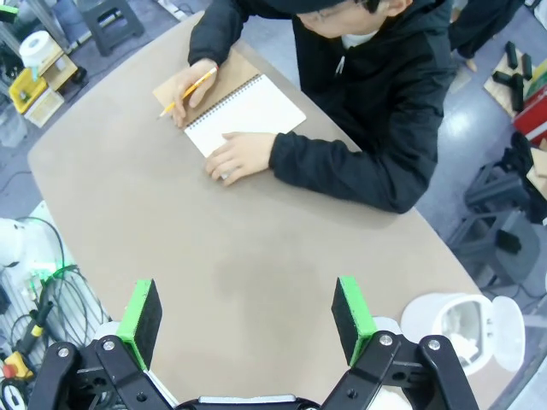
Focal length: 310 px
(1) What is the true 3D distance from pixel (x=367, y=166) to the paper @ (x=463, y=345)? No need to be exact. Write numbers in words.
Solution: Thirty-five centimetres.
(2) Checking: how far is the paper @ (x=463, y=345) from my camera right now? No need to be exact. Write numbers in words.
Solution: Forty-one centimetres.
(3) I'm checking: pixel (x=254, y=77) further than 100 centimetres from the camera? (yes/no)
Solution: No.
